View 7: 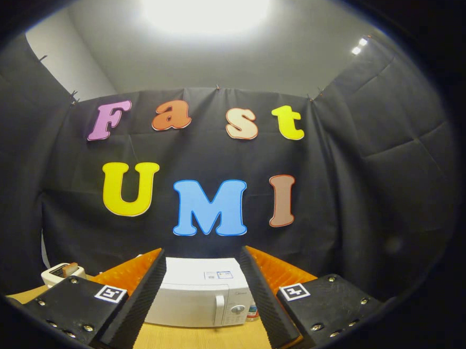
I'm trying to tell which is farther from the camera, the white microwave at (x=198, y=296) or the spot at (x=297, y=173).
spot at (x=297, y=173)

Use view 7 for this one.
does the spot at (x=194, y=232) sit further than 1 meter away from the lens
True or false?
False

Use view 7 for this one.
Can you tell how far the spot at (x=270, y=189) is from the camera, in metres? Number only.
0.830

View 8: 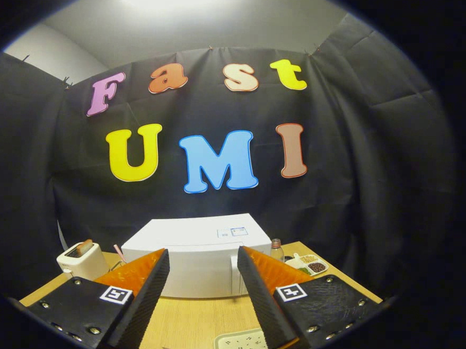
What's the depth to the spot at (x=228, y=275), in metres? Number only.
0.378

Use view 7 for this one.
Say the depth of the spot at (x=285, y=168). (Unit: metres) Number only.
0.887

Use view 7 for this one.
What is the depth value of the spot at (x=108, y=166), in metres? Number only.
0.696

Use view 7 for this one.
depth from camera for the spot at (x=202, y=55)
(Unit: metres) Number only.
1.637

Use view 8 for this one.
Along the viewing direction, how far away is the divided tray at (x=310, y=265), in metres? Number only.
0.520

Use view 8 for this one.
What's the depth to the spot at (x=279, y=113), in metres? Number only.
0.796

